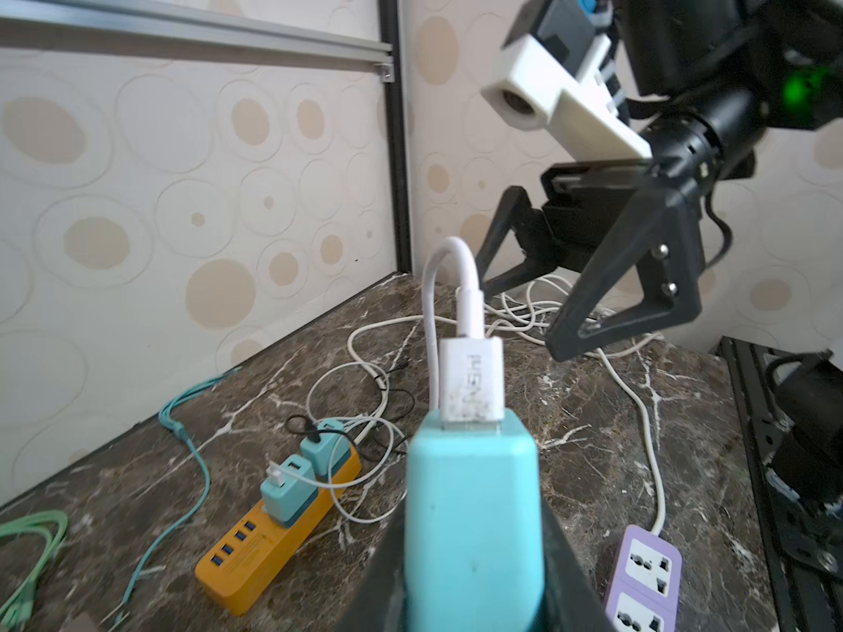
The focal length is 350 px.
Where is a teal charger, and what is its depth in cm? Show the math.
Pixel: (474, 521)
Edges: (406, 521), (541, 520)
Span in pixels = sqrt((541 - 406)**2 + (521 - 520)**2) = 135 px
Real span ~ 2.5 cm
Distance from the camera = focal length * real span / span in pixels = 350 * 2.5 / 135 = 6.5 cm
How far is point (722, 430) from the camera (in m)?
0.479
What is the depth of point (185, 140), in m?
0.469
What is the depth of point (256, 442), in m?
0.444
